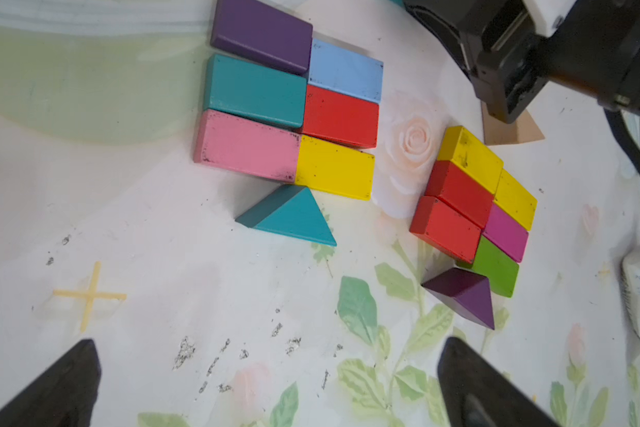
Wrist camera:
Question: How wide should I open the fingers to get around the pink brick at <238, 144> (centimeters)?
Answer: 2.8 centimeters.

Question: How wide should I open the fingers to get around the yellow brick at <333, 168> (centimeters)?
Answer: 2.9 centimeters.

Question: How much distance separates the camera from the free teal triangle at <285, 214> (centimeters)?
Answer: 19.3 centimeters.

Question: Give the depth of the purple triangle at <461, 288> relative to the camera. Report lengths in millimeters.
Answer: 259 millimeters.

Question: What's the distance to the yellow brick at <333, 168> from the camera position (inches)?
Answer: 8.8 inches.

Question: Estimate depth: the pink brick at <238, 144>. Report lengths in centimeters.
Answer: 19.6 centimeters.

